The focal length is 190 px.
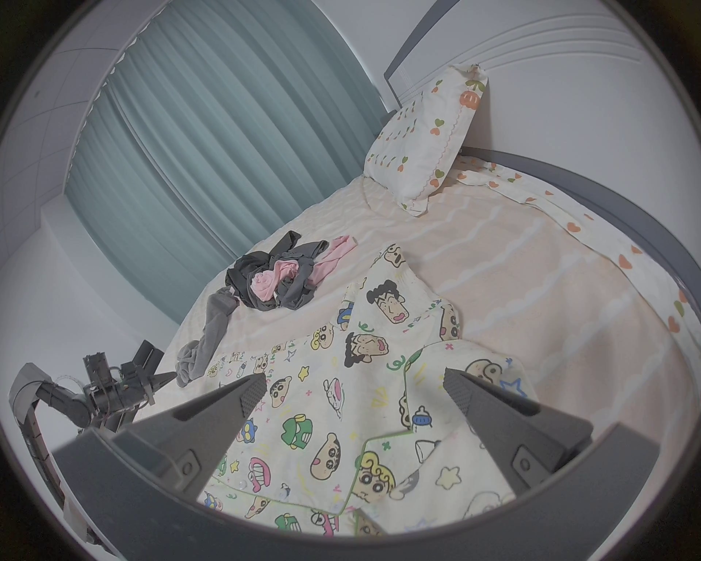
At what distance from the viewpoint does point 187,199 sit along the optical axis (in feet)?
3.89

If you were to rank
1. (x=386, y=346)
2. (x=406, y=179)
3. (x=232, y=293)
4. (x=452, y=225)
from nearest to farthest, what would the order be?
(x=386, y=346)
(x=452, y=225)
(x=406, y=179)
(x=232, y=293)

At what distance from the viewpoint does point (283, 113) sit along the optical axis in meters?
0.96

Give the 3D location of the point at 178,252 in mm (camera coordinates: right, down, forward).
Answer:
(-1678, -279, 1441)

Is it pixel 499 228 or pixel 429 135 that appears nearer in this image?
pixel 499 228

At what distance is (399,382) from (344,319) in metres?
0.12

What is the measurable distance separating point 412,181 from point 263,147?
121.8 cm

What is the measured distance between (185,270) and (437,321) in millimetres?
2257

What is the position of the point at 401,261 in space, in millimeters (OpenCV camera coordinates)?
(72, -28, 260)

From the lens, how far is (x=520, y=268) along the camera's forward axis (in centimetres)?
18.4

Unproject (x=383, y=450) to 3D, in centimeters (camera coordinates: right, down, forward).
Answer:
(3.0, 15.0, 13.3)

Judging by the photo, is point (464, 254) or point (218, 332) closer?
point (464, 254)

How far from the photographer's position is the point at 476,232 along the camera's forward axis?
26.9 cm

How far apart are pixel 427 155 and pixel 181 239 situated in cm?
201.4

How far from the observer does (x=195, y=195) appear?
1184 millimetres

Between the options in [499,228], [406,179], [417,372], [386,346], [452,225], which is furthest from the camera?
[406,179]

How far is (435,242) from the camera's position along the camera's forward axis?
316 mm

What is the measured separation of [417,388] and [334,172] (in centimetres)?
142.9

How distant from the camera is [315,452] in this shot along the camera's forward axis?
0.544ft

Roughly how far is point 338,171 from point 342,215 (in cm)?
84.0

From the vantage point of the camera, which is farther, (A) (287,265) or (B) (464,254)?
(A) (287,265)

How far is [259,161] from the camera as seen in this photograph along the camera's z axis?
113.1 cm

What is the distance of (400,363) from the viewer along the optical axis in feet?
0.63
